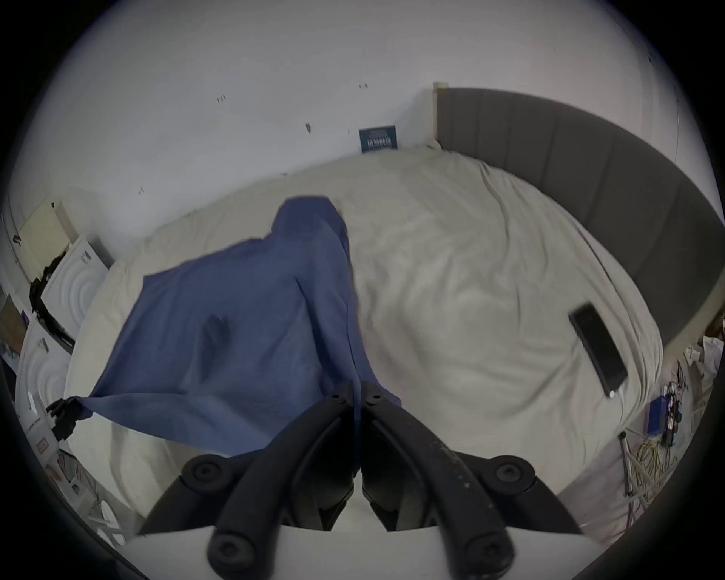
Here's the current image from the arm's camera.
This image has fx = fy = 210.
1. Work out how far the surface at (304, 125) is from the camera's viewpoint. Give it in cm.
about 73.7 cm
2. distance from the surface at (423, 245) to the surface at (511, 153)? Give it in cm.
about 44.4 cm
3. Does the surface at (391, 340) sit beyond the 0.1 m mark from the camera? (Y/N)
Y
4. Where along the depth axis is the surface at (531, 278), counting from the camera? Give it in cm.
about 27.8 cm
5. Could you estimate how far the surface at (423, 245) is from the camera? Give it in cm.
about 35.7 cm
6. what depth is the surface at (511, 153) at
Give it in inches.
about 16.7 in
